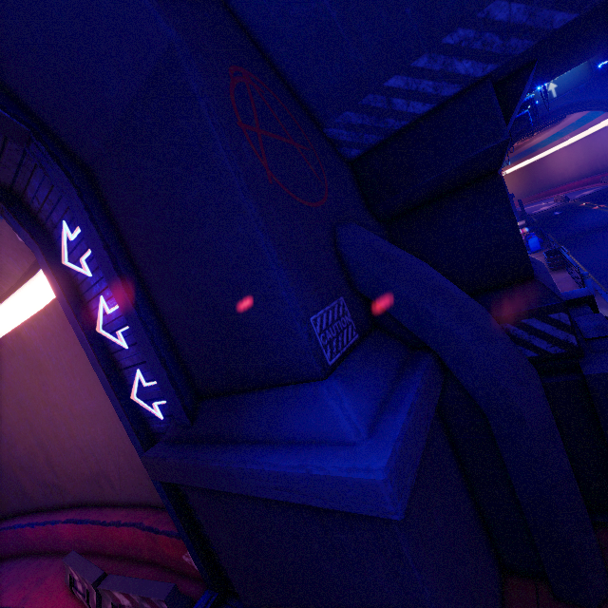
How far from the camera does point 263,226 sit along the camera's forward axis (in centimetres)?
325

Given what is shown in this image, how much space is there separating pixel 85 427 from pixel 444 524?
986cm

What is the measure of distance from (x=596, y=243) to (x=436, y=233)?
71.6ft

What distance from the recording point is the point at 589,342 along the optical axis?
538 centimetres

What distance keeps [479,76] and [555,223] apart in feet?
121

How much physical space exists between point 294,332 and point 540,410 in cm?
327

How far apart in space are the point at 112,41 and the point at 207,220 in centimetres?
204

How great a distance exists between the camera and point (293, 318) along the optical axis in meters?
3.36

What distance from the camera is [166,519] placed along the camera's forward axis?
7879mm

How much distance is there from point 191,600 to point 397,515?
681 centimetres

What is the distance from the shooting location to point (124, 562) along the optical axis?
8.91 meters

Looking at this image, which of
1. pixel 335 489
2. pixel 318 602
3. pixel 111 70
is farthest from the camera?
pixel 318 602

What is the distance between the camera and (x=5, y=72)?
3822 millimetres

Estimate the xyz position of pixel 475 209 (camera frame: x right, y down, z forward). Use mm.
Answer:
(2975, -1640, 5273)

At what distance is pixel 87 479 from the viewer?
991 cm

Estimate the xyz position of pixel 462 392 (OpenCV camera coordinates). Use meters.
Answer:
(2.26, 1.27, 4.35)

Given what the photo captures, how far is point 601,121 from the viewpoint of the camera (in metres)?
43.0

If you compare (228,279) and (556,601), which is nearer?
(228,279)

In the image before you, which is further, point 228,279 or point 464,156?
point 464,156

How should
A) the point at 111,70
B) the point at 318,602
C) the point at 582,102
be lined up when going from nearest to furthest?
the point at 111,70, the point at 318,602, the point at 582,102

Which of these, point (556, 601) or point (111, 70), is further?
point (556, 601)

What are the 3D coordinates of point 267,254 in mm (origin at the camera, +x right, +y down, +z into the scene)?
(-392, -535, 3260)

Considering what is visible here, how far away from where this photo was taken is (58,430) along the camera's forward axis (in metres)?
9.82
